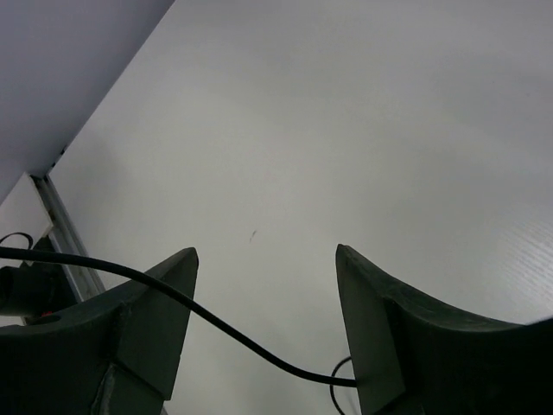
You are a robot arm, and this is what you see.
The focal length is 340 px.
Tell me how far into the scene the spot at pixel (x=80, y=105) sits, measured from the camera. Answer in a sentence. Answer: The spot at pixel (x=80, y=105) sits about 63.0 cm away.
distance camera the spot at pixel (x=227, y=120)
Answer in a sentence. Answer: It's 41.6 cm away.
distance from camera to the spot at pixel (x=200, y=329)? Tell me briefly. Answer: Estimated at 34.1 cm.
what depth is the spot at pixel (x=196, y=90) at
Tell me briefly. Answer: 46.4 cm from the camera.
How far into the scene is the spot at pixel (x=511, y=14), counting from the camera? Answer in a sentence. Answer: It's roughly 28.5 cm from the lens.
Find the distance between the spot at pixel (x=89, y=402) and the camera. Tell me briefly. Answer: 6.8 cm from the camera.
